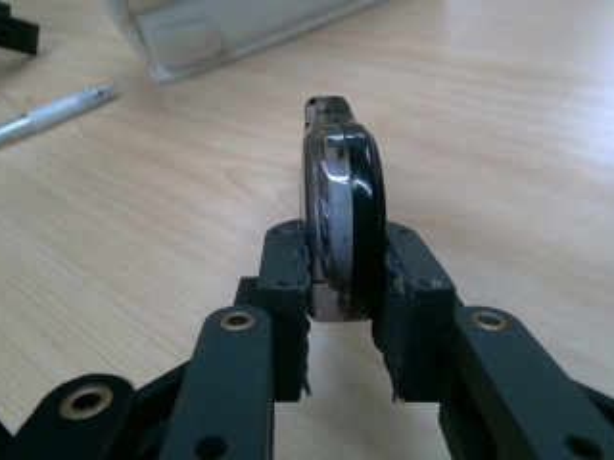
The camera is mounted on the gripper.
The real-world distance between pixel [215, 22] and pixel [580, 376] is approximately 9.3 in.
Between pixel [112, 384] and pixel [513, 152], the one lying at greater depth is pixel [513, 152].
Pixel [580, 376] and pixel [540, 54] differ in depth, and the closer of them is pixel [580, 376].
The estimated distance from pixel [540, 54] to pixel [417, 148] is 3.5 in.
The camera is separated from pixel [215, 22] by 9.2 in.
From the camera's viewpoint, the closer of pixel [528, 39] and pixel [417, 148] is pixel [417, 148].
